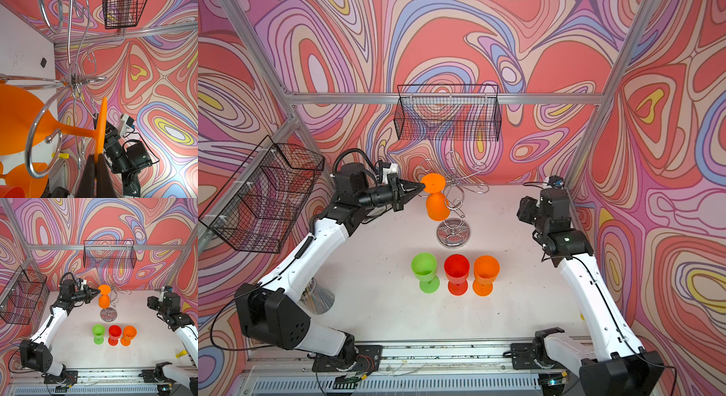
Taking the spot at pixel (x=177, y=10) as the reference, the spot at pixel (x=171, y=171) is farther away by 14.8 centimeters.
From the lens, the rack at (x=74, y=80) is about 17.5 centimeters away.
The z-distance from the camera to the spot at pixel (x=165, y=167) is 73.0 centimeters.
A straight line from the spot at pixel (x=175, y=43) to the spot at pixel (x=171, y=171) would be 71.8 centimeters long.
